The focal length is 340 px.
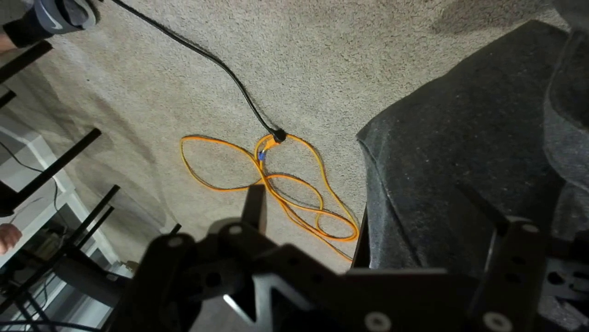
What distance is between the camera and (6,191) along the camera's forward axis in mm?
1171

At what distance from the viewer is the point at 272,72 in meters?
0.804

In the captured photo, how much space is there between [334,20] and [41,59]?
3.741 feet

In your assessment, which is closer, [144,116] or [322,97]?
[322,97]

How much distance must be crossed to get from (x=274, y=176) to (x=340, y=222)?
286mm

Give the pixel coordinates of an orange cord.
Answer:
(299,203)

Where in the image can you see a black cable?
[207,53]

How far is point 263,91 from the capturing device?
2.836 feet

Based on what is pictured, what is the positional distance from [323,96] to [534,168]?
2.013 feet

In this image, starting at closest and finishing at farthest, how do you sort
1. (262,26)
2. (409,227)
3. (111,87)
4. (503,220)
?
(503,220) < (409,227) < (262,26) < (111,87)

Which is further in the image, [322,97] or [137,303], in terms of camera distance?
[322,97]

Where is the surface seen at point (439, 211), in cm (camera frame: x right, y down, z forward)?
(9.1, 2.9, 21.6)

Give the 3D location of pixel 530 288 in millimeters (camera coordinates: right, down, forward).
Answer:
(57, 30, 83)

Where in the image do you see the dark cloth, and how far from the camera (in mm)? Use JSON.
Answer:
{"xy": [460, 115], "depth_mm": 257}

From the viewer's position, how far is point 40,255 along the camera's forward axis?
378.7cm

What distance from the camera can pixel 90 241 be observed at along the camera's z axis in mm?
3259

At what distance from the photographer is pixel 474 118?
25.1 centimetres

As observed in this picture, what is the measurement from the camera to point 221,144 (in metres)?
1.136

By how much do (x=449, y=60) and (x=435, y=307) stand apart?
2.029 feet

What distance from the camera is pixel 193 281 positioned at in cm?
11.0
